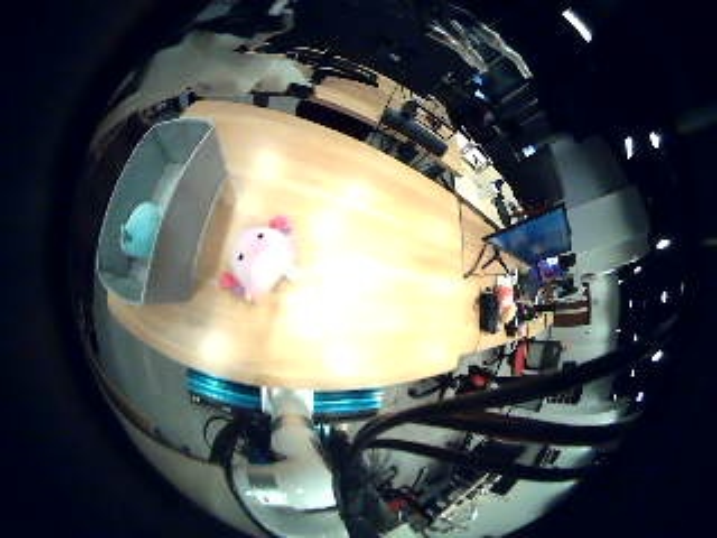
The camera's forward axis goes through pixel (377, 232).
Operator: The pink plush toy seen at [258, 261] to the light wooden table seen at [382, 247], how far?
A) 31 centimetres
B) 7 centimetres
C) 15 centimetres
Robot: A
Operator: The surface at [348, 126] to the surface at [274, 113], how far?
A) 53 centimetres
B) 87 centimetres
Robot: A
Operator: The surface at [305, 245] to the surface at [397, 167], how far?
A) 23 centimetres
B) 166 centimetres
C) 85 centimetres
D) 44 centimetres
Robot: D
Operator: The surface at [424, 182] to the surface at [352, 155], how far?
A) 61 centimetres
B) 16 centimetres
C) 31 centimetres
D) 120 centimetres
Robot: C
